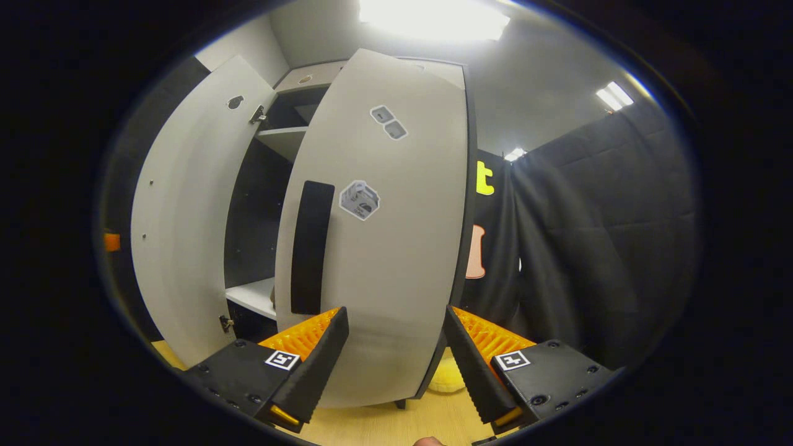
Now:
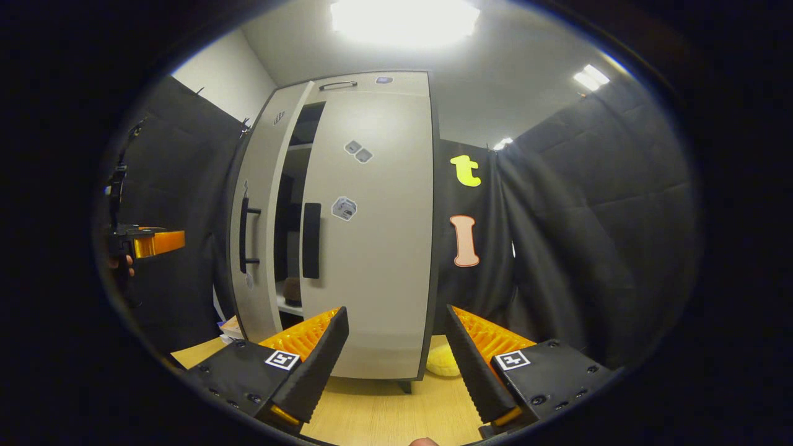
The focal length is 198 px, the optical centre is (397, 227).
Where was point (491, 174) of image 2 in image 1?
[504, 184]
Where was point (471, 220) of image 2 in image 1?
[481, 230]
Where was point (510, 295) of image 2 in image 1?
[512, 311]
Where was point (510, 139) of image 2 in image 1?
[528, 149]
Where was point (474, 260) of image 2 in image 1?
[480, 272]
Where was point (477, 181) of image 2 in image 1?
[490, 189]
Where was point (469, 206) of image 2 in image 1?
[481, 215]
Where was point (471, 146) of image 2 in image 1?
[487, 153]
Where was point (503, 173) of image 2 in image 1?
[518, 185]
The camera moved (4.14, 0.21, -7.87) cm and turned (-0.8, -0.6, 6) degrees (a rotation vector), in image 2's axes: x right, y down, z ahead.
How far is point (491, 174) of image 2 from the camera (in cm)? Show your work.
In image 1: (504, 184)
Lens distortion: too large to triangulate
Depth by eye: about 125.8 cm
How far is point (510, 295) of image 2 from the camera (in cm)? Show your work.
In image 1: (512, 311)
Lens distortion: too large to triangulate
Depth by eye: about 101.0 cm
